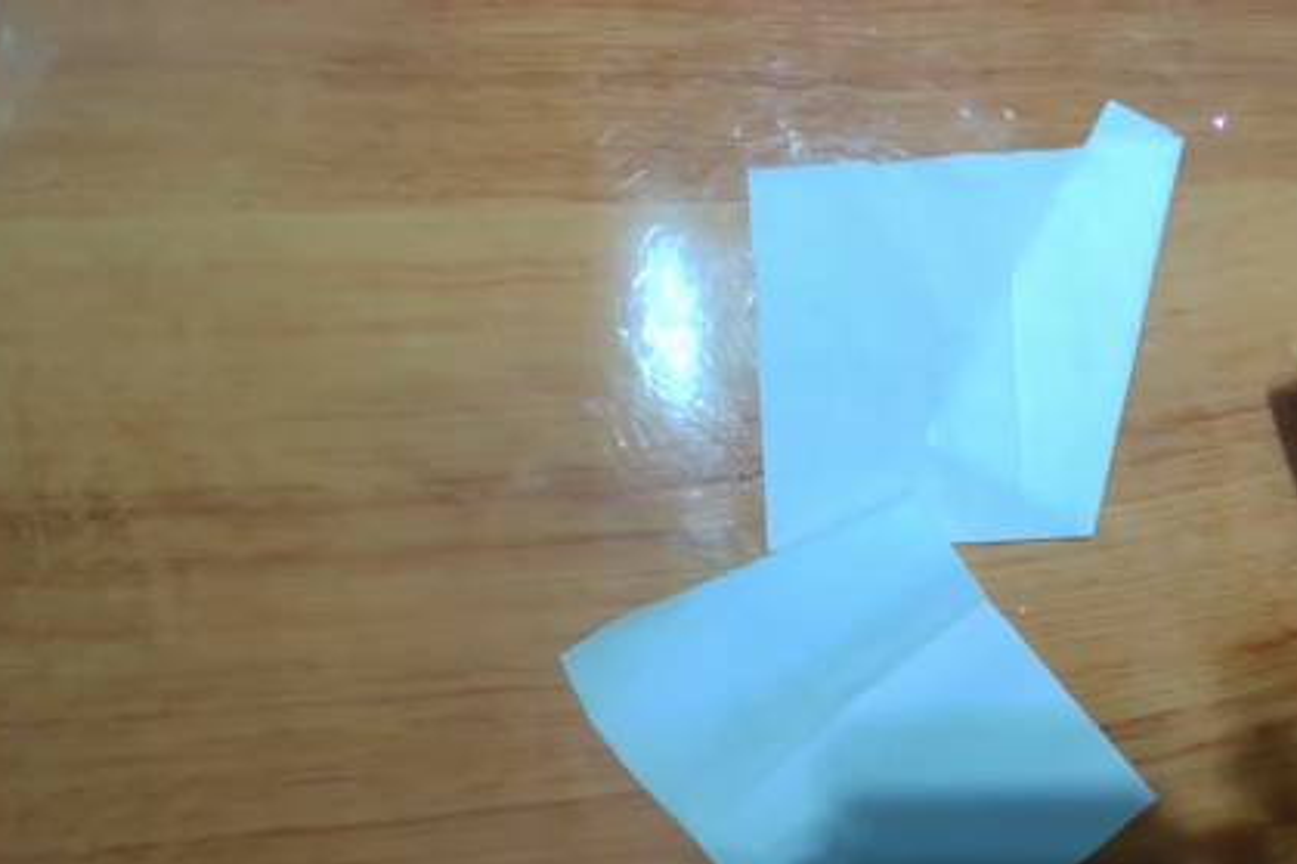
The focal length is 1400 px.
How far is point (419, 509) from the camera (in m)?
0.427
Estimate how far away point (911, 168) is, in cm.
42.3
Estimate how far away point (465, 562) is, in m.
0.428
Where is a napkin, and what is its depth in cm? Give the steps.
Pixel: (958, 267)
Opposite edges: (964, 155), (986, 539)
Size in pixels = √((986 - 964)² + (539 - 155)²) = 385 px
True size ≈ 11.6 cm
Depth = focal length · true size / size in pixels = 1400 · 11.6 / 385 = 42.2 cm
